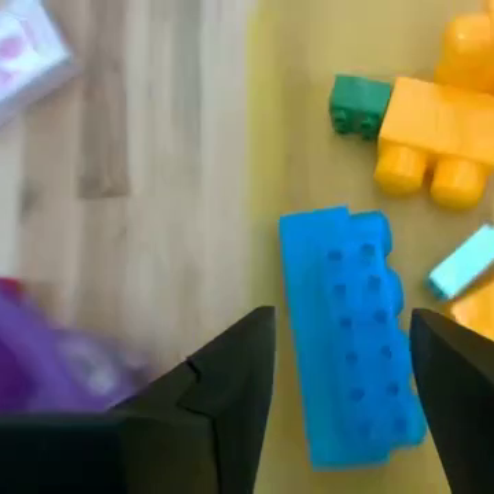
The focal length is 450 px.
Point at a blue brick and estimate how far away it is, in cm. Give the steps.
Location: (351, 330)
Edges: (332, 207), (371, 466)
Size in the image = sqrt((371 - 332)^2 + (466 - 207)^2) = 262 px
Real size: about 12.7 cm
Depth = focal length * real size / size in the image = 450 * 12.7 / 262 = 21.8 cm
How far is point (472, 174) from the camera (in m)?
0.23
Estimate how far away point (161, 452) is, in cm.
4.3
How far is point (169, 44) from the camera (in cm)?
31.2
